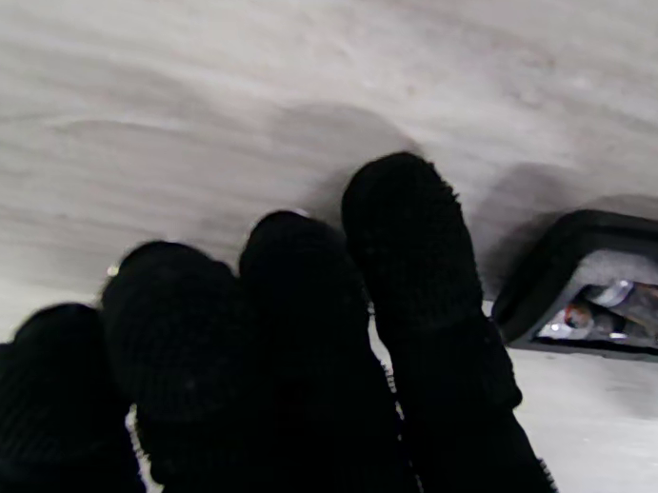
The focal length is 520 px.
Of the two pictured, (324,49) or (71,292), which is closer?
(324,49)

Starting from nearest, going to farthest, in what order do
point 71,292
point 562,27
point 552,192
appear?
point 562,27 < point 552,192 < point 71,292

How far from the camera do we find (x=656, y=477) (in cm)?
22.4

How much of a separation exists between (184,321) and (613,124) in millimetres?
69

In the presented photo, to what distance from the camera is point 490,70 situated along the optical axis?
0.070 meters

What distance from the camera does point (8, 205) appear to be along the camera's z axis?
0.310ft

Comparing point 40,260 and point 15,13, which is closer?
point 15,13

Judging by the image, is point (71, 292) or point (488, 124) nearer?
point (488, 124)

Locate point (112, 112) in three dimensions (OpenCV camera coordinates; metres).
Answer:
(-0.030, -0.019, 0.079)

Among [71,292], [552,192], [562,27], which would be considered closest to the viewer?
[562,27]

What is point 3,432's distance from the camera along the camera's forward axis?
0.082 metres

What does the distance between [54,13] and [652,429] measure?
20.9cm

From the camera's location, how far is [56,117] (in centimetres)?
8.0

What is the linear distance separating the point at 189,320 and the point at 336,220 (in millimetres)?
33

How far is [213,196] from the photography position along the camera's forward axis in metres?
0.091

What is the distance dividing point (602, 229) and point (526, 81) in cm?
3.2

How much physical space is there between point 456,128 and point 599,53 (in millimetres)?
22

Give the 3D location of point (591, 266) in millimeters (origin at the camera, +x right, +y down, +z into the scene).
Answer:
(46, 4, 87)

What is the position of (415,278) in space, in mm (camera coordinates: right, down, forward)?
(14, 5, 81)

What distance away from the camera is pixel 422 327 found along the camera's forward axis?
8.2cm

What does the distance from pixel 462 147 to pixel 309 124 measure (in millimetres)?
24

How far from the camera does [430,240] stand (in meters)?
0.081

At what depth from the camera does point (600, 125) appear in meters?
0.076
